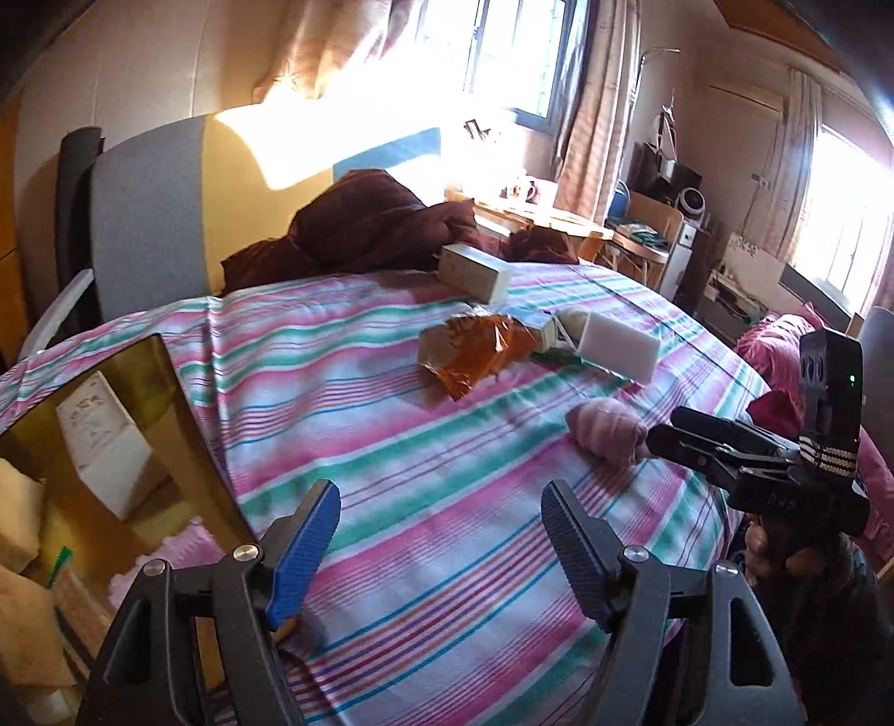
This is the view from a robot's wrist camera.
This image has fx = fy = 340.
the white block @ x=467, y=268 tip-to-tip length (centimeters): 10.2
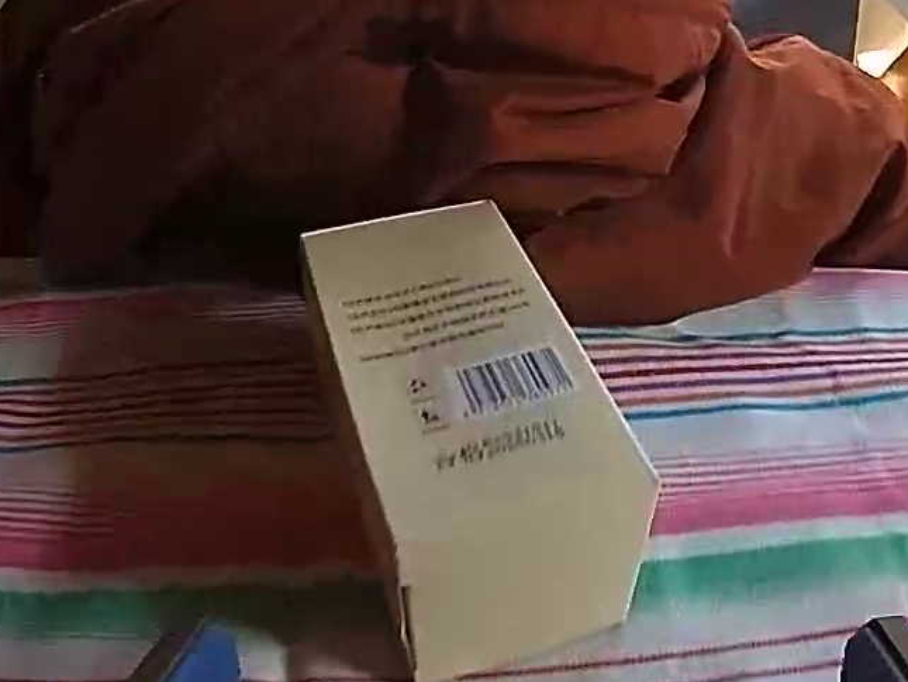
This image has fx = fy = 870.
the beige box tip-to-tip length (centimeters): 10.0
